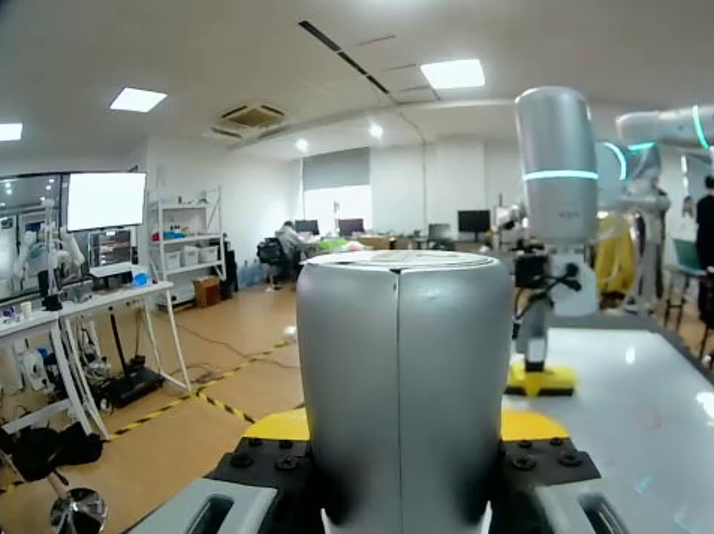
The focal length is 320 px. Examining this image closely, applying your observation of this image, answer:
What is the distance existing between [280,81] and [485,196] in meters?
3.328

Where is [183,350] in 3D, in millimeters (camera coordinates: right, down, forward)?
(-1629, 739, 2542)

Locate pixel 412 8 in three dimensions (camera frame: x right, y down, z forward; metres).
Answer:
(0.300, -1.902, 1.724)

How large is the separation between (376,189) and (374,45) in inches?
118.79

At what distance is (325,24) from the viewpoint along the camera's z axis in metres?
1.953

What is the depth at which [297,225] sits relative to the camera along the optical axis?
225.79 inches

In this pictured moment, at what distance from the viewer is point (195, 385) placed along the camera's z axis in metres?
1.941

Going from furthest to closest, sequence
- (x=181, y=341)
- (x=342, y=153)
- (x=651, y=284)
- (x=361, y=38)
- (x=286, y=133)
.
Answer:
(x=342, y=153) → (x=286, y=133) → (x=181, y=341) → (x=361, y=38) → (x=651, y=284)

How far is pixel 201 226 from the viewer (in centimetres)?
464.5

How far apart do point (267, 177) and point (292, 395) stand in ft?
14.964

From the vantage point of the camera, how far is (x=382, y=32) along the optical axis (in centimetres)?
208.3

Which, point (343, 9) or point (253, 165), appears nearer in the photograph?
point (343, 9)

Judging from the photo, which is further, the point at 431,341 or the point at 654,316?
the point at 654,316

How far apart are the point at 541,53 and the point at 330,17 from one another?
1875mm

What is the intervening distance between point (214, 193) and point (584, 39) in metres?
5.254

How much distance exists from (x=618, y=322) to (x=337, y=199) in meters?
5.275

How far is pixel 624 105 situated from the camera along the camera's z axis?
8.172ft

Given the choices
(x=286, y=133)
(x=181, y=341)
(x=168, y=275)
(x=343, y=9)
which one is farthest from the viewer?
(x=286, y=133)

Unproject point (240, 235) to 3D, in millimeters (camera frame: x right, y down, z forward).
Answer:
(-2015, -535, 5173)

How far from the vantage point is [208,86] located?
8.984ft

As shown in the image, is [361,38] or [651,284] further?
[361,38]

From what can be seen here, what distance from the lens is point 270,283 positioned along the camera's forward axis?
5.547m

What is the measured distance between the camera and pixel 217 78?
8.591 ft
